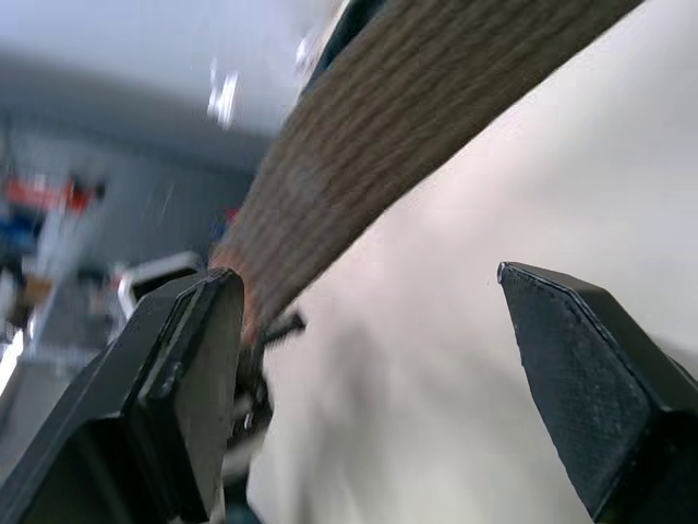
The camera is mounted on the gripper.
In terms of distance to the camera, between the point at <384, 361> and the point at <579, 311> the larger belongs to the point at <384, 361>.
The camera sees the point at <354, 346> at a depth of 33.6 centimeters.
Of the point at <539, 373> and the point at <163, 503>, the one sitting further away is the point at <539, 373>.
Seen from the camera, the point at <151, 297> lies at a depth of 7.3 centimeters.
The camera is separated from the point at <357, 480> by 28.2 centimeters.
